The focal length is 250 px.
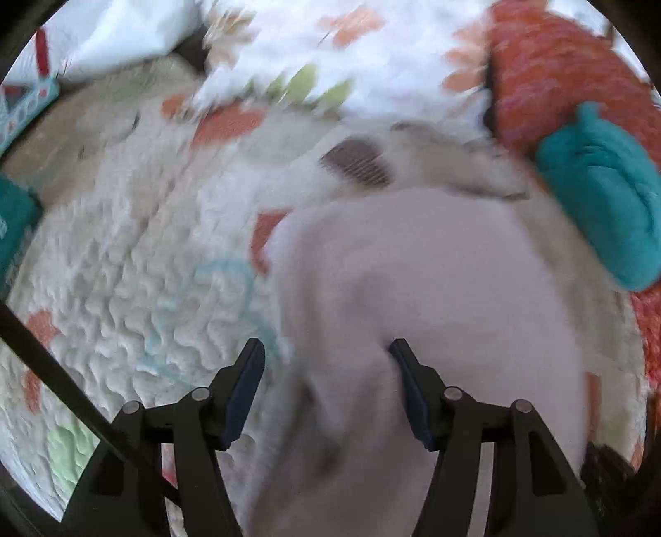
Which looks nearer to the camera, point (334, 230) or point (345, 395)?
point (345, 395)

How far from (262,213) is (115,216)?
0.149 meters

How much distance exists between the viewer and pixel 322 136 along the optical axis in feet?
0.826

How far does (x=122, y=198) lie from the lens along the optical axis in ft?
0.602

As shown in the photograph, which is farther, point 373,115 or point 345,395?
point 373,115

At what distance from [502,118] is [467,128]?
130mm

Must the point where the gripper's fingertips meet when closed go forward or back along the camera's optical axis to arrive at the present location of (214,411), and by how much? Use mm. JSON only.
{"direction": "back", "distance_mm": 62}

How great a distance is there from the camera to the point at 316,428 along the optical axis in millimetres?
126

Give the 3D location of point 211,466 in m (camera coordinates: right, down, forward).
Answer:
(-0.028, 0.047, 0.045)

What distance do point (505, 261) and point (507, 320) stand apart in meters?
0.049

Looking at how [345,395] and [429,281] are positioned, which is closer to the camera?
[345,395]

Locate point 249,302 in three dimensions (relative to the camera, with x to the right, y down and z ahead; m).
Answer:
(-0.052, 0.017, 0.164)

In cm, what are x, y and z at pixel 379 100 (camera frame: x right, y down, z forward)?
(6.5, -21.8, 25.5)

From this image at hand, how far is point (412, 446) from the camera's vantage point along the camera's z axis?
96 millimetres

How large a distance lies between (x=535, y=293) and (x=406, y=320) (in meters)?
0.118

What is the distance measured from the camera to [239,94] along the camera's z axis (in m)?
0.256

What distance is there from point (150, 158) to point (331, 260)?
24.4 centimetres

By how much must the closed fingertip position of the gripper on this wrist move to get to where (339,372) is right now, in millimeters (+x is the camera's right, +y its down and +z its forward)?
(6, 12, -12)

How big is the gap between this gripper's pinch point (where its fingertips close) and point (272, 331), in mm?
44

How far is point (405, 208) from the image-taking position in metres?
0.175

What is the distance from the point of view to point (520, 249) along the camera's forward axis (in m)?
0.166

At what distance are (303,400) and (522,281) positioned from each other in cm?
17.6

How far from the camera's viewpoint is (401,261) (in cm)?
14.9

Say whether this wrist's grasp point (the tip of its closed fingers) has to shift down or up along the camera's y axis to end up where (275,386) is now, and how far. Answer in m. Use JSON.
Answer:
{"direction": "down", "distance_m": 0.030}

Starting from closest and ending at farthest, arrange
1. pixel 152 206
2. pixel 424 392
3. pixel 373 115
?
pixel 424 392, pixel 152 206, pixel 373 115

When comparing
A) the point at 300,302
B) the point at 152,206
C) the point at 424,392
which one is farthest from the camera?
the point at 152,206

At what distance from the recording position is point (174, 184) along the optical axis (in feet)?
0.664
